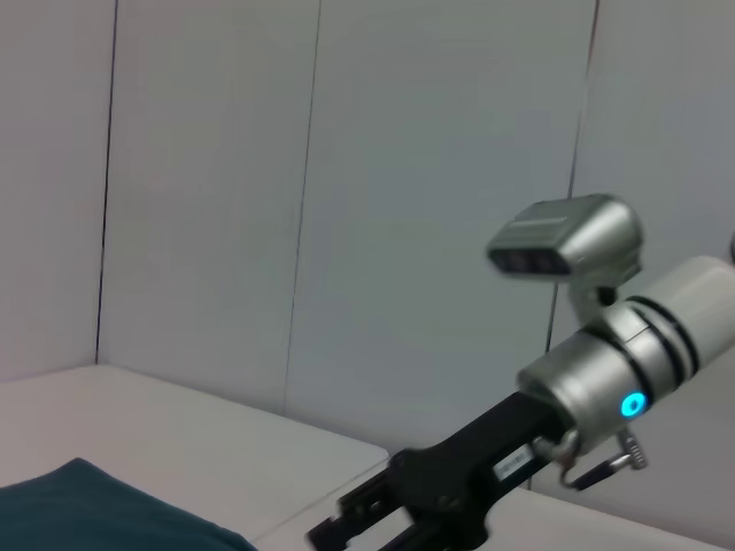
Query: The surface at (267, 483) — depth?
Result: ~821 millimeters
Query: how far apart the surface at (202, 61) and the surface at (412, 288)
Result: ~497 millimeters
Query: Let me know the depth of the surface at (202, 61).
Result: ~1101 millimeters
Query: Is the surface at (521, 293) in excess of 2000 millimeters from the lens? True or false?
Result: false
